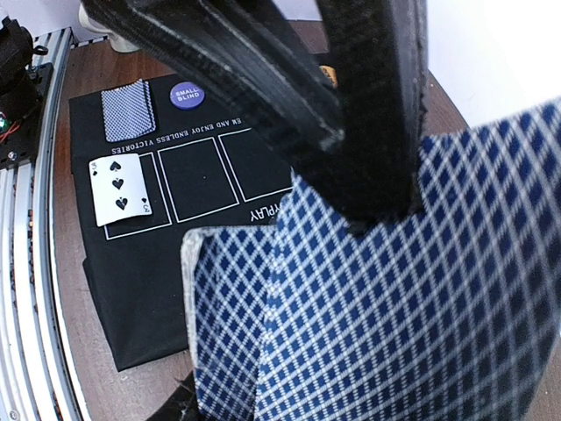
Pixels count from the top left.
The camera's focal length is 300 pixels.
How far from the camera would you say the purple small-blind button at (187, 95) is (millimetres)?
About 367 millimetres
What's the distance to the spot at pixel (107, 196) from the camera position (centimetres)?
About 27.5 centimetres
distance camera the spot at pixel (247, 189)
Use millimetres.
About 335 millimetres
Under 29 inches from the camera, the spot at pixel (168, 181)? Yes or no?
Yes
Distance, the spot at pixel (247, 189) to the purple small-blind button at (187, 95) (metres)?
About 0.161 metres
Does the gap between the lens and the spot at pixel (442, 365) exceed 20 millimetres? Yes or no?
Yes
